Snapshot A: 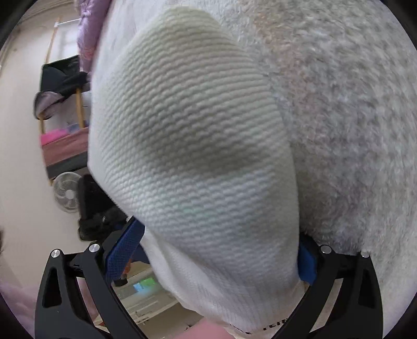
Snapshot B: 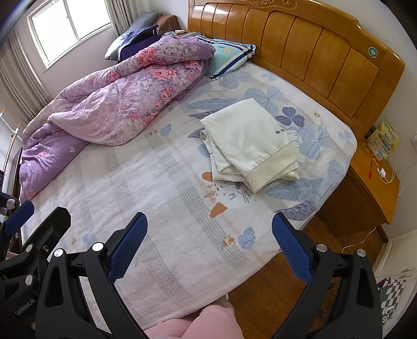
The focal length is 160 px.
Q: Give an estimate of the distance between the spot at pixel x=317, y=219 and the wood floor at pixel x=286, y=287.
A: about 559mm
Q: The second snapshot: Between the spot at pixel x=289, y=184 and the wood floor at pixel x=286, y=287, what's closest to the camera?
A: the spot at pixel x=289, y=184
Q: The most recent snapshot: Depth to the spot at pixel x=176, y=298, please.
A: about 397mm
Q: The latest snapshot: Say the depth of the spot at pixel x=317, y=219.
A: about 989mm
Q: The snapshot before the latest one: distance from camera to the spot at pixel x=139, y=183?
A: about 60mm
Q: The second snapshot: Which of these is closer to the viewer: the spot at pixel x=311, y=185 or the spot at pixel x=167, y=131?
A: the spot at pixel x=311, y=185
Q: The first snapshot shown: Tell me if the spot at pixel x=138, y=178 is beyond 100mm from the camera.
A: no
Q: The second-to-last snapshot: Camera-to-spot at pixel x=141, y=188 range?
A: about 61mm
